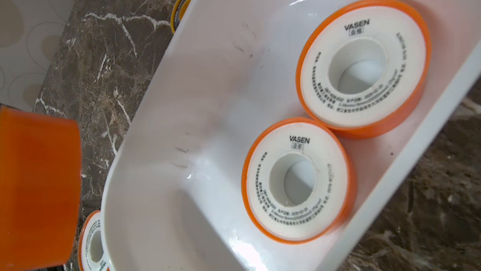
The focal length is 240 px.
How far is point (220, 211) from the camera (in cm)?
20.4
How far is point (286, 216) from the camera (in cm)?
14.8
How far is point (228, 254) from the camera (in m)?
0.193
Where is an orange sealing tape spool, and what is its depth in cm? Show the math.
Pixel: (364, 60)
Edges: (301, 52), (424, 81)
Apparent size = sqrt((424 - 301)^2 + (81 - 52)^2) = 126 px
Actual size ≈ 7.3 cm
Distance = focal length * actual size / apparent size = 240 * 7.3 / 126 = 13.9 cm
